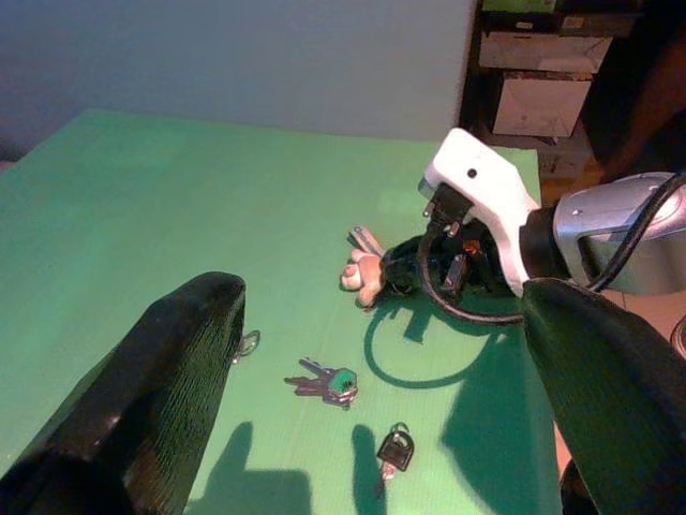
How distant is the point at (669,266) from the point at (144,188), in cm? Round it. about 46 centimetres
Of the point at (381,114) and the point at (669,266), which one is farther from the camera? the point at (381,114)
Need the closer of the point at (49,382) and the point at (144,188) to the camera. the point at (49,382)
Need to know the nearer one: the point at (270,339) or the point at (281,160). the point at (270,339)
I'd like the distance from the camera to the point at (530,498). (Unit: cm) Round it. about 26 centimetres
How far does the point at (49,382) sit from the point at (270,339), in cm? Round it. about 16 centimetres
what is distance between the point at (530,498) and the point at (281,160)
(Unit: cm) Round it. about 39 centimetres
